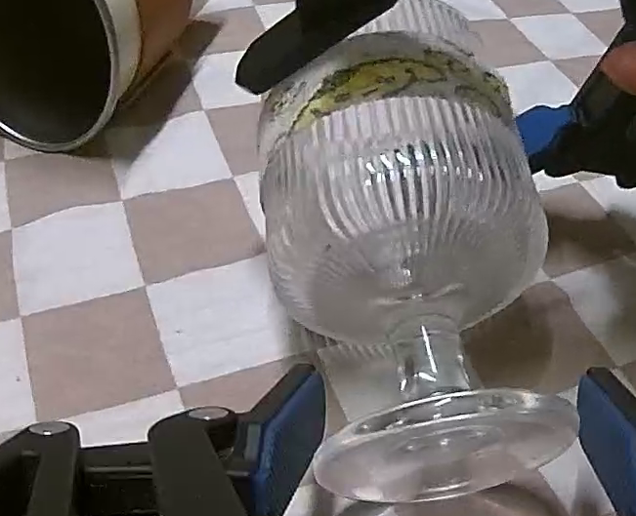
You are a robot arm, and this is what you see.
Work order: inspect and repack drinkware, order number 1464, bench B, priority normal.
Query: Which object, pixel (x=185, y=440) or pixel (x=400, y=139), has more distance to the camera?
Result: pixel (x=400, y=139)
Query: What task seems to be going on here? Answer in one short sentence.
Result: Grippers seem to be handling a stemmed goblet over a checked surface.
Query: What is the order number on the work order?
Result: Order number 1464
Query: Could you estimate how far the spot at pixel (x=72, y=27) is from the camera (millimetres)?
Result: 276 millimetres
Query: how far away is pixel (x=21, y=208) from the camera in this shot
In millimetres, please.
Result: 239 millimetres
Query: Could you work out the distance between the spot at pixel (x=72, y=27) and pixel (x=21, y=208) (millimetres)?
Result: 83 millimetres
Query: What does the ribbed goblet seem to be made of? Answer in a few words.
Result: Clear glass or clear plastic
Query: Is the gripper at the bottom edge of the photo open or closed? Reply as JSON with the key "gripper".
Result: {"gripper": "open"}
